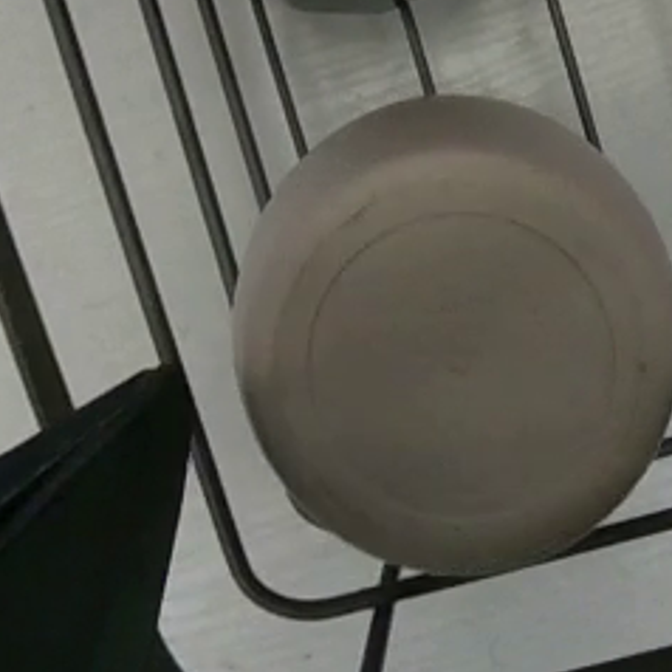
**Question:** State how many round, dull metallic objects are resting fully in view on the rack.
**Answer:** One

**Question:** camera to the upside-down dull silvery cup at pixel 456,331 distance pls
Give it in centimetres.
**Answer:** 13 centimetres.

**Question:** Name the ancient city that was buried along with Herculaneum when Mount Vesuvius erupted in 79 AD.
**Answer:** Pompeii was buried along with Herculaneum.

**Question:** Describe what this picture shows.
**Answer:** A round, dull greyish-brown object sits bottom-up on a dark wire rack over a pale metallic surface, with a black gripper part at the lower left.

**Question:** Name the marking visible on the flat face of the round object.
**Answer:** A thin circular ring

